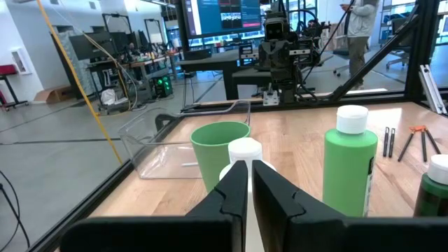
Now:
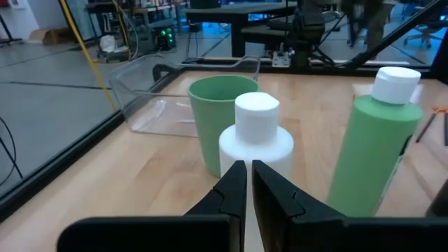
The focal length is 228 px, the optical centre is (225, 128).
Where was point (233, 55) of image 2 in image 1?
[227, 98]
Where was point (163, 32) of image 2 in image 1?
[160, 81]
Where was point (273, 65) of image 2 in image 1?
[264, 104]
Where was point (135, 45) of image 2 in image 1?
[134, 96]
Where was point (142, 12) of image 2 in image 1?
[139, 65]
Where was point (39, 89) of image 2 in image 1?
[43, 147]
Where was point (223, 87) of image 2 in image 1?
[220, 132]
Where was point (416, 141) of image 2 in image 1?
[398, 160]
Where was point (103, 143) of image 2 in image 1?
[115, 192]
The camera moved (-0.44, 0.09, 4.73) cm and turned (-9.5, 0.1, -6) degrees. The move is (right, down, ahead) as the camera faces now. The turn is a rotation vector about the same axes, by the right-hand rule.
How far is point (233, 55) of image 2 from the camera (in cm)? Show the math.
In image 1: (227, 98)
Lens distortion: small
With the camera's turn undone = (227, 98) rotated by (9.5, -0.1, 6) degrees = (232, 59)
Shift in y = 59 - 55 = 4 px, too small to triangulate
Estimated depth ≈ 117.9 cm
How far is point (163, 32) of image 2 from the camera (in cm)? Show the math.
In image 1: (160, 81)
Lens distortion: small
With the camera's turn undone = (160, 81) rotated by (9.5, -0.1, 6) degrees = (164, 33)
Shift in x = 164 - 163 = 1 px, too small to triangulate
Estimated depth ≈ 409.6 cm
